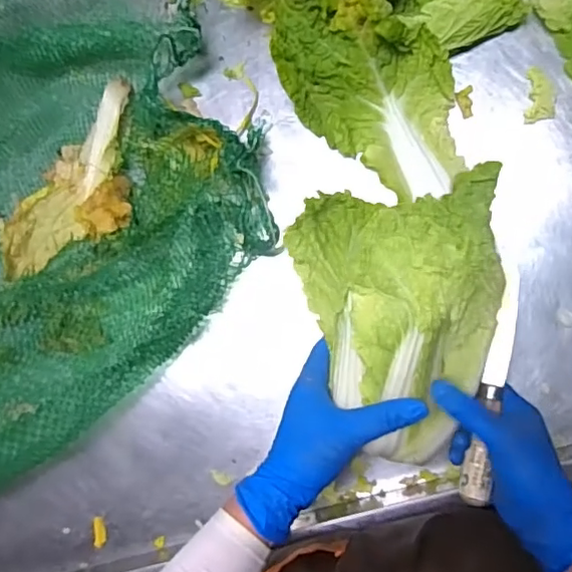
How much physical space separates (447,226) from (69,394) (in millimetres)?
404

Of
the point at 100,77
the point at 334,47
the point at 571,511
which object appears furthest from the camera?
the point at 100,77

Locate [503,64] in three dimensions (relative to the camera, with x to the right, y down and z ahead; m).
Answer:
(0.224, -0.228, 0.590)

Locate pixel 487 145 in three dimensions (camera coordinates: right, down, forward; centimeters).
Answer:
(20.7, -14.5, 58.8)

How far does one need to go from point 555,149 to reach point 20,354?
22.60 inches

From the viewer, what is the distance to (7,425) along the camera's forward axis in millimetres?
570

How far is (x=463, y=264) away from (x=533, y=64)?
0.283 meters

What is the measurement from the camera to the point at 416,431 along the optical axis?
44.7cm

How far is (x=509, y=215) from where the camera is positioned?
57.8cm

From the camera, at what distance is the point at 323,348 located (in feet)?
1.622

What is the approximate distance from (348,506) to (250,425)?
0.432 ft

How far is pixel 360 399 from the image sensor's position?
1.444 feet

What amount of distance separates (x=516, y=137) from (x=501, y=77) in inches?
2.59

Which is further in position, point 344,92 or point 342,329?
point 344,92

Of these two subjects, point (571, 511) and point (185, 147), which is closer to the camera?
point (571, 511)

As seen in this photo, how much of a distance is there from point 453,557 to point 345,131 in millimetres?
412

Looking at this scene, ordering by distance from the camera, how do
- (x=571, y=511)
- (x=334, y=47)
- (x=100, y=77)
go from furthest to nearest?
(x=100, y=77)
(x=334, y=47)
(x=571, y=511)

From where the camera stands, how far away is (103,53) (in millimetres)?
629

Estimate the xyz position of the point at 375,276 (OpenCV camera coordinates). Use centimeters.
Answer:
(6.8, -0.7, 43.1)

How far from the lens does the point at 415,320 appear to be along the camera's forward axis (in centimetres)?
42.7

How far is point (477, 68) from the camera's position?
59.6cm

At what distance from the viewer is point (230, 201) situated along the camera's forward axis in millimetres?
577

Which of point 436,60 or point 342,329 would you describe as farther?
point 436,60
